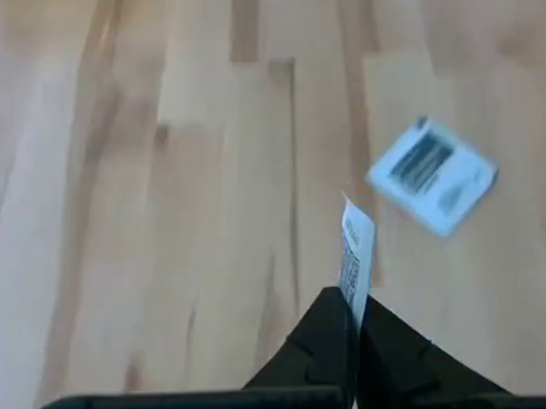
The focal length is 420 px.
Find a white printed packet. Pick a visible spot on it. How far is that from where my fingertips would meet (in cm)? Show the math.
Where the fingertips would meet: pixel (352, 308), depth ≈ 11.0 cm
White printed packet: pixel (431, 174), depth ≈ 23.5 cm
Ahead = object depth − fingertip depth = 23.5 − 11.0 = 12.5 cm
Right of the fingertips ≈ 5.6 cm
Down from the fingertips ≈ -5.4 cm
Total distance = √(ahead² + right² + down²) = √(12.5² + 5.6² + (-5.4)²) = 14.7 cm
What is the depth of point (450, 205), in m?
0.228
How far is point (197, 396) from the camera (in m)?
0.036
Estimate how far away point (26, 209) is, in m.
0.242
